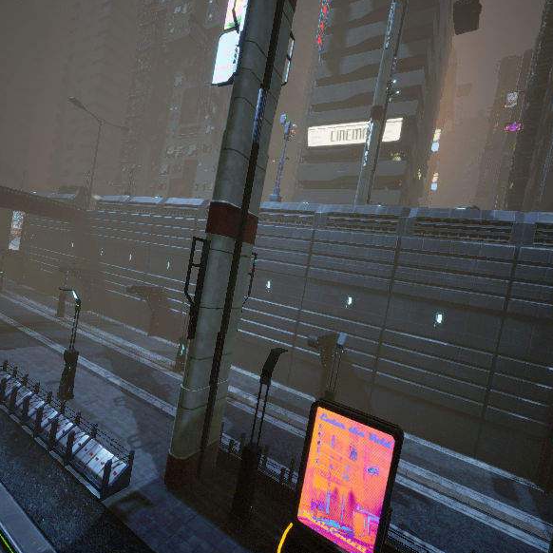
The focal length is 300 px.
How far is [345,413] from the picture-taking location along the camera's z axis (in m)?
7.93

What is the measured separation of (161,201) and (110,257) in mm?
9434

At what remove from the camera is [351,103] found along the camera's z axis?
1391 inches

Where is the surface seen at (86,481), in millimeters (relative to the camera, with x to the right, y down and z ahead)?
(-6495, 7019, 10095)

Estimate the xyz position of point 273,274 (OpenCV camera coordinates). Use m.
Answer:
(-0.29, -0.15, 24.16)

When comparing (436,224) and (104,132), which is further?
(104,132)

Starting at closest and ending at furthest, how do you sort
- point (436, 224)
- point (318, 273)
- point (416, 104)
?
1. point (436, 224)
2. point (318, 273)
3. point (416, 104)

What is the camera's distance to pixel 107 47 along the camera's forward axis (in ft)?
217

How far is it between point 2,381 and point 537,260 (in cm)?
2689

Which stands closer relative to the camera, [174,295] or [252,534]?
[252,534]

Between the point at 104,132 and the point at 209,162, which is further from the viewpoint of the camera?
the point at 104,132

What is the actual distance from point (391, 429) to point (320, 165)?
32.7m

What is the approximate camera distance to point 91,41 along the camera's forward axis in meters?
67.9

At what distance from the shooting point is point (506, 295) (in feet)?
55.1

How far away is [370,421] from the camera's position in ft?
25.0

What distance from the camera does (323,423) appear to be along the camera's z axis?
52.7 feet

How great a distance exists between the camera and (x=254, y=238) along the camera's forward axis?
39.2ft

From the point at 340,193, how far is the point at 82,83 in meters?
70.1

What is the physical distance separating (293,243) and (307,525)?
17720 millimetres

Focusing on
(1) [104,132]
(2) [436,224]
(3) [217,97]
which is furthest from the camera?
(1) [104,132]

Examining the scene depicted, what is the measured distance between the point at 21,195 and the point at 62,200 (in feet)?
31.0

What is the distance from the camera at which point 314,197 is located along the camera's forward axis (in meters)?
35.5

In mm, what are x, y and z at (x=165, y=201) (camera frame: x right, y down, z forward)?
(-11537, -7703, 31728)
